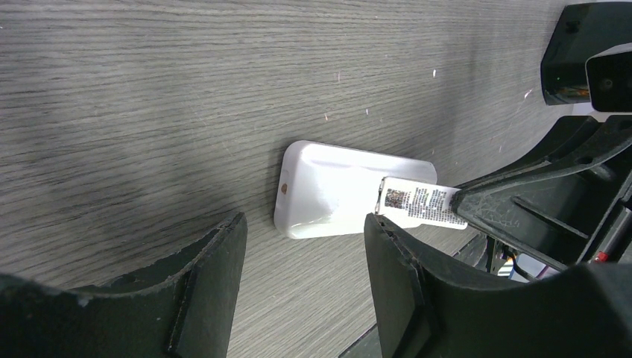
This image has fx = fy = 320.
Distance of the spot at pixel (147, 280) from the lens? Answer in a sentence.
Looking through the camera, the spot at pixel (147, 280) is about 73 millimeters away.

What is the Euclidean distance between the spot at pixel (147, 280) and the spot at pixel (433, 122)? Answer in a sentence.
A string stretched from the spot at pixel (147, 280) to the spot at pixel (433, 122) would measure 234 millimeters.

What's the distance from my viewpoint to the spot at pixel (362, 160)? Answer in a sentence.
The camera sees the spot at pixel (362, 160) at a depth of 175 millimeters.

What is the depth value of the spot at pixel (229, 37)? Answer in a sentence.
The range from the camera to the spot at pixel (229, 37) is 130 millimeters.

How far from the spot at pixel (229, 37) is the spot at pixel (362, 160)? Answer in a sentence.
The spot at pixel (362, 160) and the spot at pixel (229, 37) sit about 89 millimeters from each other.

